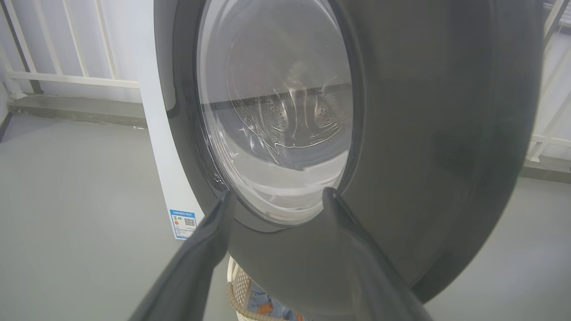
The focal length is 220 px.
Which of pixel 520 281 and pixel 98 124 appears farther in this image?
pixel 98 124

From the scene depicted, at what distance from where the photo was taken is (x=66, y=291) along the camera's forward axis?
0.49 m

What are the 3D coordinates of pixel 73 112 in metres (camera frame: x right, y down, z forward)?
(-1.203, -0.354, 1.182)

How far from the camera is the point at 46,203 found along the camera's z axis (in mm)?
719

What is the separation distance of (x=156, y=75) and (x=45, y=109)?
1376 millimetres

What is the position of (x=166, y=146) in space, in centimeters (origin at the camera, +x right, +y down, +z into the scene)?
(-26.0, -6.1, 47.2)

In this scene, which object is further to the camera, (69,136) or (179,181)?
(69,136)

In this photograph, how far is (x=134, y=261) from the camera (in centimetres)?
57.7

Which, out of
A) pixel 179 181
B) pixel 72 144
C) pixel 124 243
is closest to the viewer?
pixel 179 181

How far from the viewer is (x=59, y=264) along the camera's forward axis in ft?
1.78

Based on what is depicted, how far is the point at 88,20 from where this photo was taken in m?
0.98

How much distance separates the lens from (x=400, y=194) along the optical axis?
0.13 m

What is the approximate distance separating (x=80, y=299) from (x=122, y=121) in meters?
1.11

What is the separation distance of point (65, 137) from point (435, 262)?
159.7 centimetres

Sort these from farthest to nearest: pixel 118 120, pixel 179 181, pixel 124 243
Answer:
pixel 118 120 → pixel 124 243 → pixel 179 181

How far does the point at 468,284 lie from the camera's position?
62.5cm

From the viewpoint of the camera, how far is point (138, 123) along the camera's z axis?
4.173 feet

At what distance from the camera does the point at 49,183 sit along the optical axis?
2.653 ft

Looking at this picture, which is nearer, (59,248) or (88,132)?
(59,248)

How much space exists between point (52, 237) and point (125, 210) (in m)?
0.20

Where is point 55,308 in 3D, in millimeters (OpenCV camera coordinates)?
(-513, 298, 454)

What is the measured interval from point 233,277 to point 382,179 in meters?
0.40

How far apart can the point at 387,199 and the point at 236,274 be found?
0.41m
